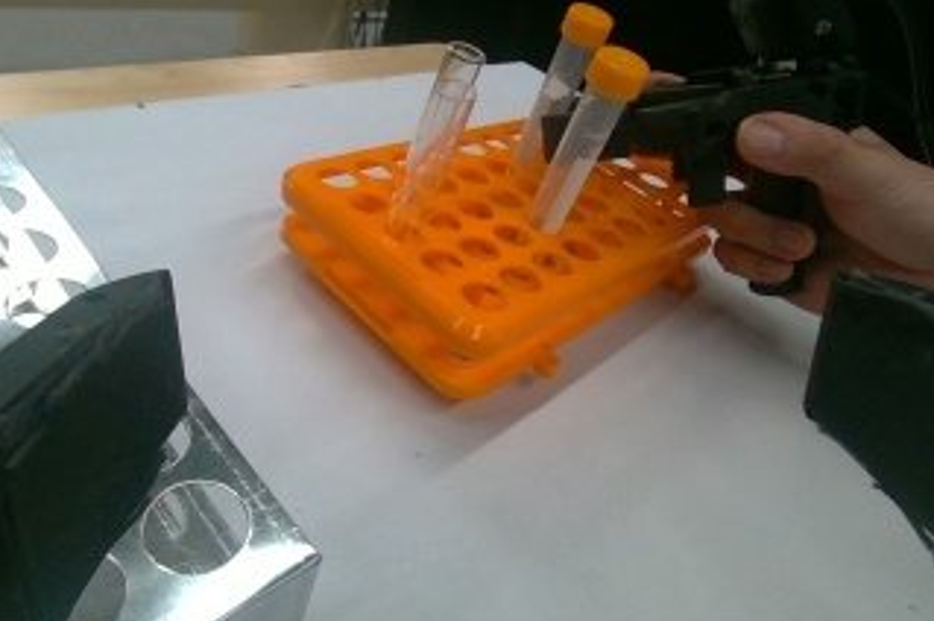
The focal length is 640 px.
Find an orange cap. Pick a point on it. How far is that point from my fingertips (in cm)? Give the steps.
Where the fingertips would meet: pixel (483, 292), depth: about 11.2 cm
Orange cap: pixel (619, 68), depth: about 22.9 cm
Forward = object depth - fingertip depth = 22.9 - 11.2 = 11.7 cm
Right of the fingertips: about 6.0 cm
Down from the fingertips: about -7.9 cm
Total distance = sqrt(forward^2 + right^2 + down^2) = sqrt(11.7^2 + 6.0^2 + (-7.9)^2) = 15.3 cm
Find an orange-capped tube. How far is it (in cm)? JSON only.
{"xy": [584, 24], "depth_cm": 27.9}
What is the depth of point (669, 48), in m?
1.149
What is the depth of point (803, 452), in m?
0.286
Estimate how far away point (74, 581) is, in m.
0.066
